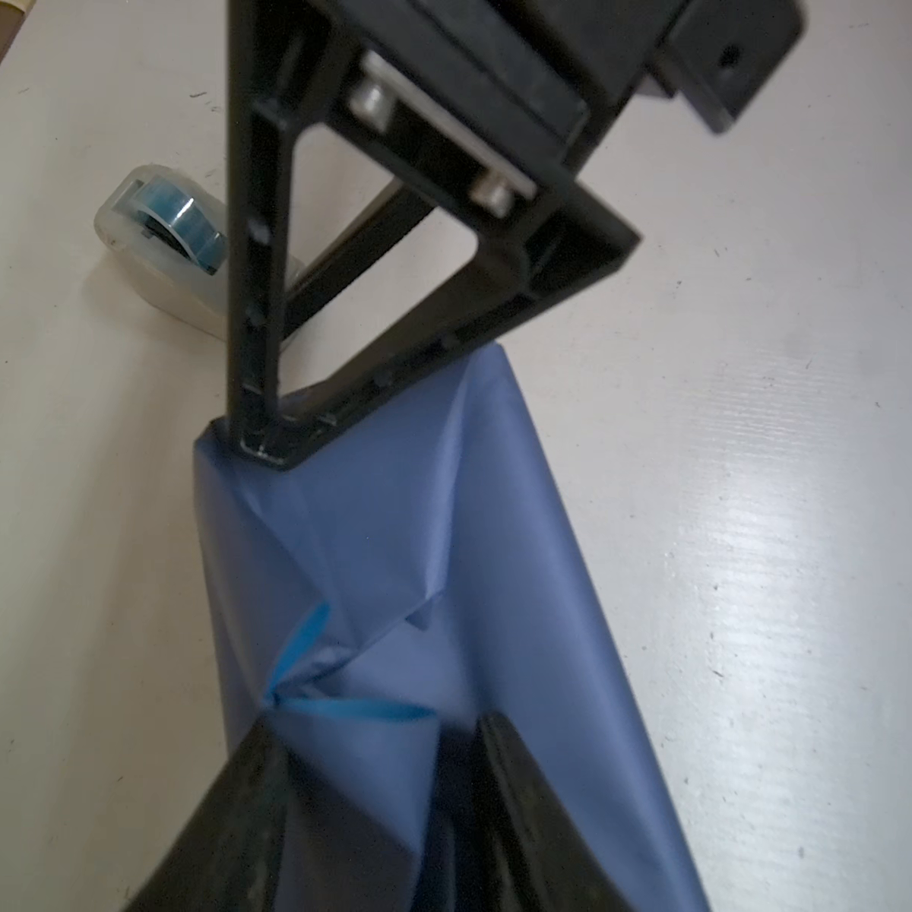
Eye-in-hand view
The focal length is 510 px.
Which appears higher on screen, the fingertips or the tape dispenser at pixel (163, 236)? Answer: the tape dispenser at pixel (163, 236)
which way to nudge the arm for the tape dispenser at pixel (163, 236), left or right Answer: left
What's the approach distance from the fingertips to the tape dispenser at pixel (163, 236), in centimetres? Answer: 22.9 cm
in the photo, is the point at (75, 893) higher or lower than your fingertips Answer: lower
